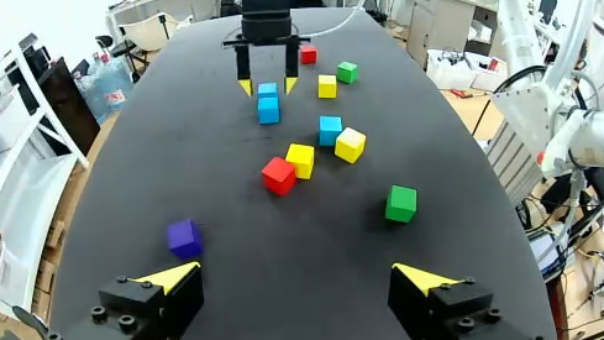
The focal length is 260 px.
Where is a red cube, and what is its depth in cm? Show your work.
Position in the image: (278, 173)
Opposite edges: (268, 188), (291, 164)
Size in pixels = √((291 − 268)² + (188 − 164)²) = 33 px
Physical size ≈ 4.0 cm
Depth = focal length × physical size ÷ size in pixels = 260 × 4.0 ÷ 33 = 31.5 cm
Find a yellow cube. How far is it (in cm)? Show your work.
Position in the image: (300, 155)
Opposite edges: (297, 177), (301, 145)
Size in pixels = √((301 − 297)² + (177 − 145)²) = 32 px
Physical size ≈ 4.1 cm
Depth = focal length × physical size ÷ size in pixels = 260 × 4.1 ÷ 32 = 33.3 cm
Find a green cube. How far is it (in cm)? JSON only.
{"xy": [402, 200], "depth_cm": 27.4}
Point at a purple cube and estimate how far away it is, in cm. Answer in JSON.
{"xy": [185, 241], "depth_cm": 25.2}
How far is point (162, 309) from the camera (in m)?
0.07
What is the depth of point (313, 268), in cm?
26.0
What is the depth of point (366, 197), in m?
0.31
